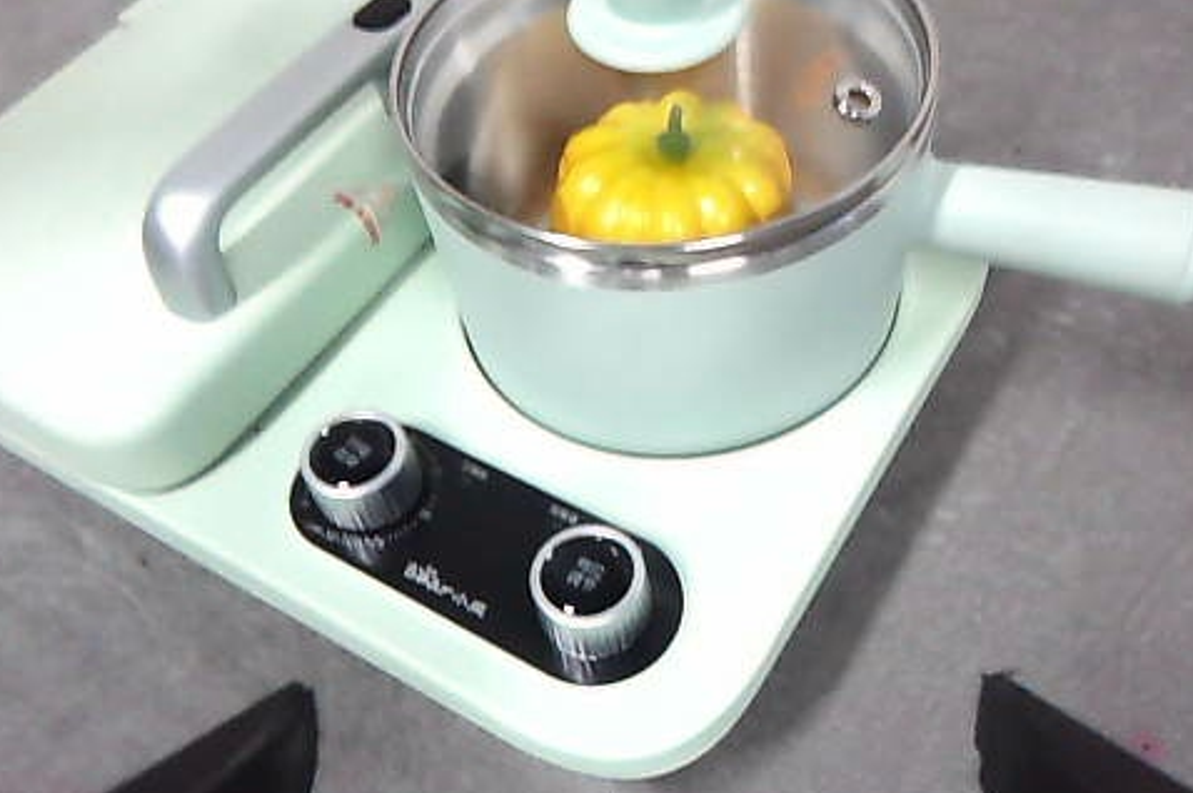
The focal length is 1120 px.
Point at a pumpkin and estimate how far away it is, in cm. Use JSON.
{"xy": [672, 168], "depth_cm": 35.5}
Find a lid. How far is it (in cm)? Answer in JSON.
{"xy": [660, 41], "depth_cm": 30.2}
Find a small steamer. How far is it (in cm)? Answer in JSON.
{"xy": [685, 330], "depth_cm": 30.5}
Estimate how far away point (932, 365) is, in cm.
37.2
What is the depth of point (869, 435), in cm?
35.6
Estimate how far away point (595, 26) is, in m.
0.308
